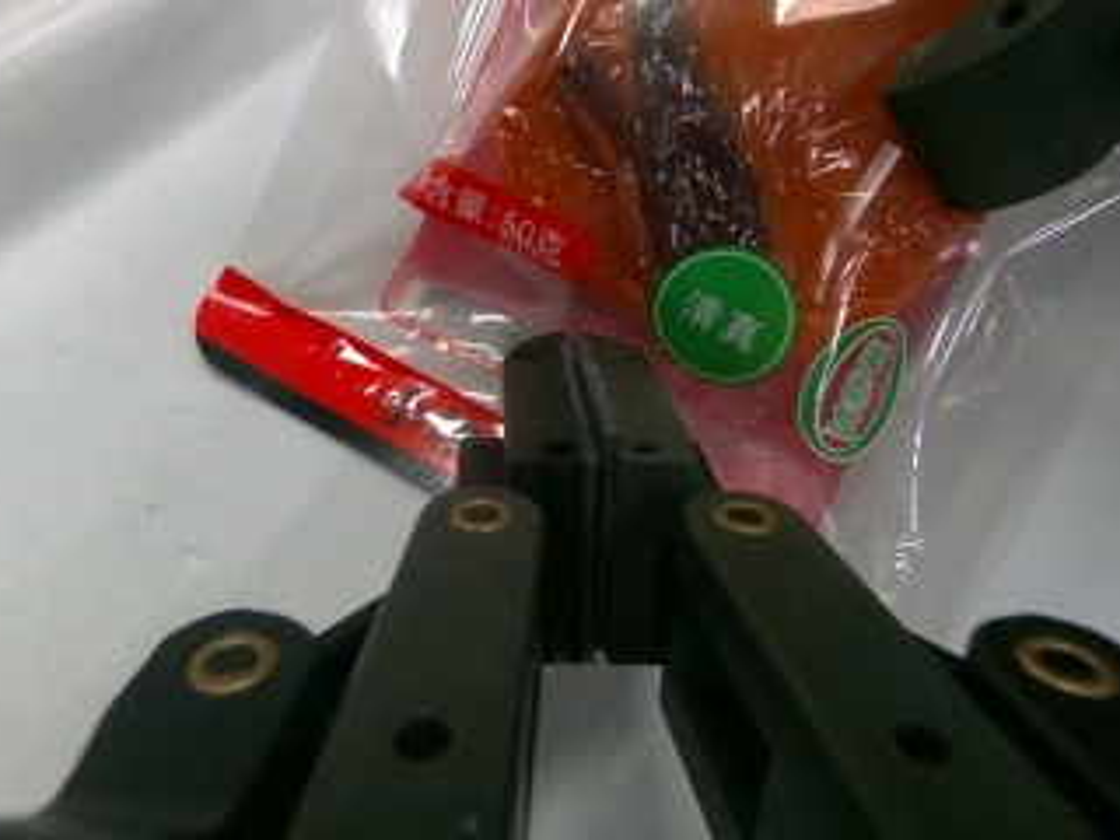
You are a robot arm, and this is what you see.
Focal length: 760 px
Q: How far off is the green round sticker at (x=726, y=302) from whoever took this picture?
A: roughly 96 mm
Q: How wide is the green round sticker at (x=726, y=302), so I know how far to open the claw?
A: roughly 17 mm
